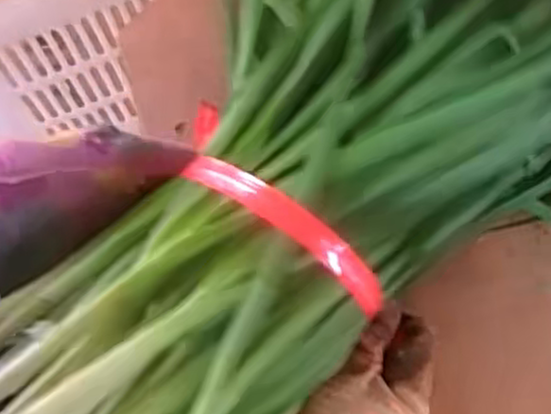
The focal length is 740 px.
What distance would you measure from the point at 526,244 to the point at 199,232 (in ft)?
0.70

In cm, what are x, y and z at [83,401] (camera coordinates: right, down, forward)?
(-6.0, 6.1, 23.1)

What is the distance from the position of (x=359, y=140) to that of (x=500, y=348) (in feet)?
0.54

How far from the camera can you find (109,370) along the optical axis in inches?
9.24

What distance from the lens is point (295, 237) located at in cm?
26.4

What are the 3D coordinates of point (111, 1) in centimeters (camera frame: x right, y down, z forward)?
(-11.1, -14.0, 51.4)

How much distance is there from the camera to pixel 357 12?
33.2 cm

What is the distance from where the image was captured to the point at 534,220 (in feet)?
1.32

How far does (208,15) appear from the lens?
469mm

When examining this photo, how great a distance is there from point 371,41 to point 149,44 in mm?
195

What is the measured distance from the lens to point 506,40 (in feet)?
1.05

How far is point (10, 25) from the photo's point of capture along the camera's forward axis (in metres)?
0.50

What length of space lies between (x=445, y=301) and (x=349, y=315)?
0.435 ft

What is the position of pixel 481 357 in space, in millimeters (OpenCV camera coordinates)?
(109, 80, 384)

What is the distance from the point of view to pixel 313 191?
0.915 ft

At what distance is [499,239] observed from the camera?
399mm
